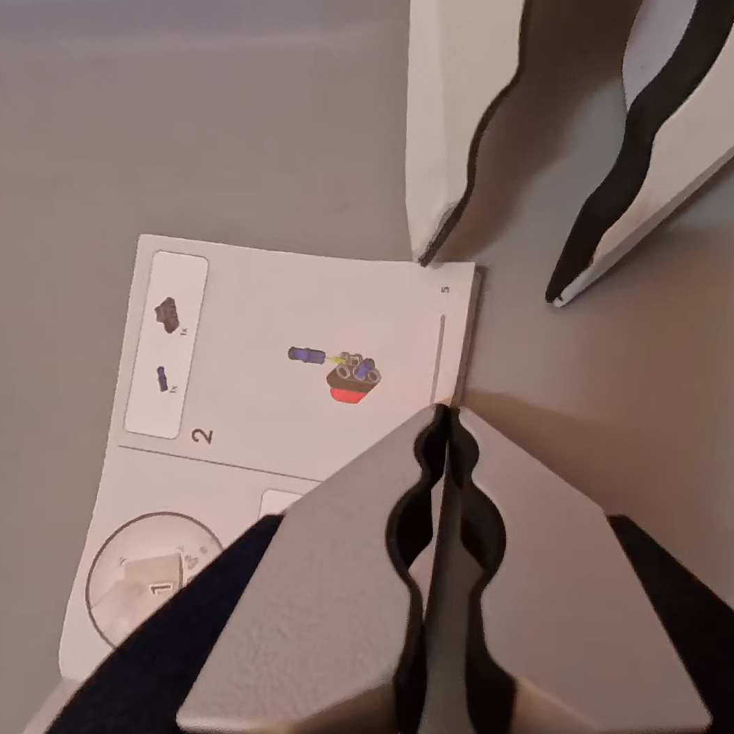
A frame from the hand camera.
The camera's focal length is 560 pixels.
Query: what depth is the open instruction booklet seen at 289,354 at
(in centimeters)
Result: 17.5 cm.
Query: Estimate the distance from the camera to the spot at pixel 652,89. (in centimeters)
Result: 12.5 cm.
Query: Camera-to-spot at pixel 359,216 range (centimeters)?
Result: 18.0 cm.
